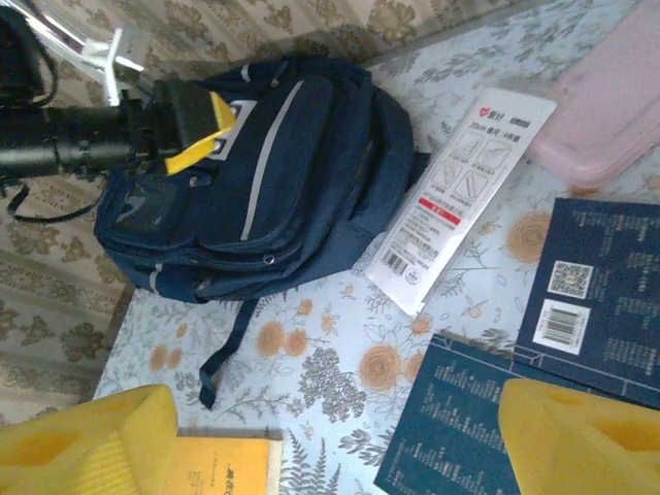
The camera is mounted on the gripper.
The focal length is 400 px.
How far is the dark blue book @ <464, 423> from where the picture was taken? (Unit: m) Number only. 0.293
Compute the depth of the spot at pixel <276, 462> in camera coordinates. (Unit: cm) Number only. 37.8
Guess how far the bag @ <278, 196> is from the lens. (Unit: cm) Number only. 42.9
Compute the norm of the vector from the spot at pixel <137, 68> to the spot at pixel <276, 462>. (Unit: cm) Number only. 39.0
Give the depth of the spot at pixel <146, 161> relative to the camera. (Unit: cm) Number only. 35.7
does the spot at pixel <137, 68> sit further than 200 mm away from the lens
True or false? true
